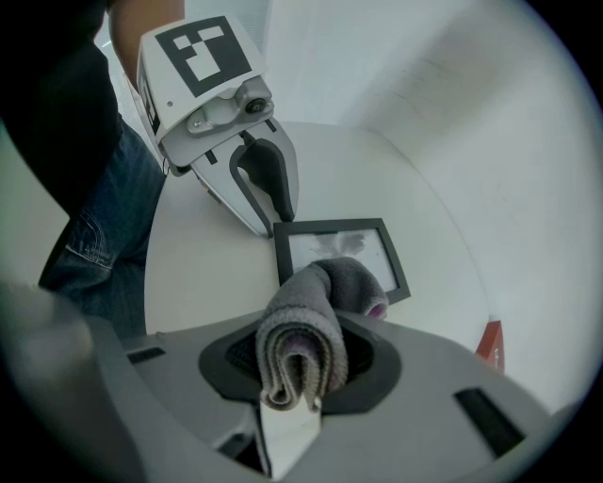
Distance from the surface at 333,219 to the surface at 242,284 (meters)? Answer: 0.138 m
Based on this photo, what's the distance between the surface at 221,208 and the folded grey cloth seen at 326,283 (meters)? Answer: 0.157 m
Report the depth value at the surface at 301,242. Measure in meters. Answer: 0.161 m
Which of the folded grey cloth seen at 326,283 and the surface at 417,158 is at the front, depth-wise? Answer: the folded grey cloth seen at 326,283
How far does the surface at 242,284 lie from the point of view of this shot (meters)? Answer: 0.138 m
